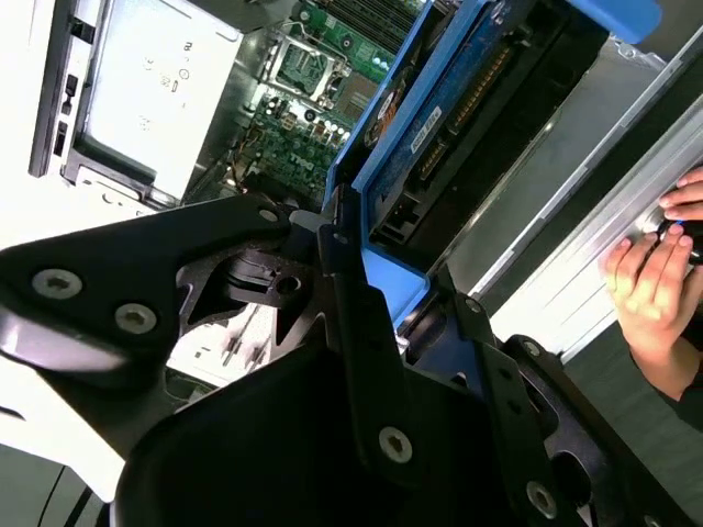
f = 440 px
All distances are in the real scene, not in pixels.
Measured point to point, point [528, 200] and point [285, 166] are 243 millimetres apart.
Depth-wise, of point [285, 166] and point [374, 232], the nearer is point [374, 232].
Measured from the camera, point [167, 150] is 307 millimetres away.
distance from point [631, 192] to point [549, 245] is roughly 239 millimetres
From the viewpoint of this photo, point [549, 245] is 317 millimetres away.
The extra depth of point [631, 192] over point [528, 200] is 119 millimetres.
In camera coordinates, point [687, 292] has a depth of 467 millimetres.
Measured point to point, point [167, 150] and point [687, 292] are 534 millimetres apart.
